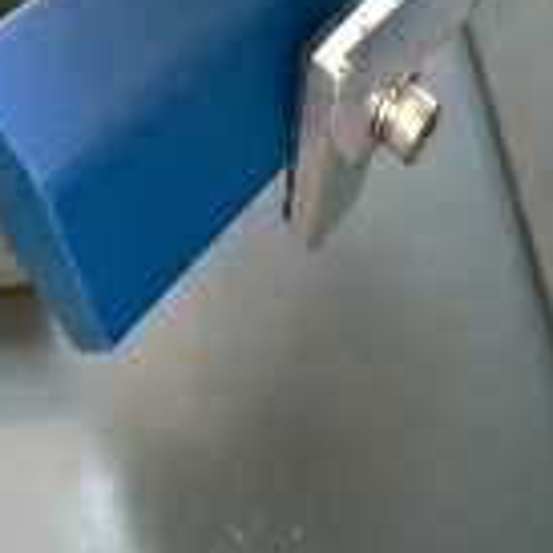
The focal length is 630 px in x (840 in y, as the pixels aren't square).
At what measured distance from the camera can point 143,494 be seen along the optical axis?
23.0cm

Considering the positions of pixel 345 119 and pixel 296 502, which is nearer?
pixel 345 119

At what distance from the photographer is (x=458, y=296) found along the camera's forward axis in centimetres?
27.4

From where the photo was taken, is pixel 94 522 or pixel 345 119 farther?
pixel 94 522

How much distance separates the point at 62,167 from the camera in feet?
0.285

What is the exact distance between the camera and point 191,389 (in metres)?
0.248

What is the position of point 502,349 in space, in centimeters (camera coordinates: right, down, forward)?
(9.0, 2.2, 26.7)

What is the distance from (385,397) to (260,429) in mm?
50

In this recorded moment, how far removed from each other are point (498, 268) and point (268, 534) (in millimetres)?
131

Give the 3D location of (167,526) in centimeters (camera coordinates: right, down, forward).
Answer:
(-4.0, 6.8, 22.7)

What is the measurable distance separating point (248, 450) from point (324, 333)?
0.049 m

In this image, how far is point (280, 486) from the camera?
0.237 meters

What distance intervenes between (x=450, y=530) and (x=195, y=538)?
0.298 ft

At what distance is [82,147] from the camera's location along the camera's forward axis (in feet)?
0.291

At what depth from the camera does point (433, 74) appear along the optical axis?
0.323 m

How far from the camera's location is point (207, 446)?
0.240 meters

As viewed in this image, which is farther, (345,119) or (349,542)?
(349,542)

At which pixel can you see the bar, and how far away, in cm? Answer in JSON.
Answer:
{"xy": [147, 115], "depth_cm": 9.4}
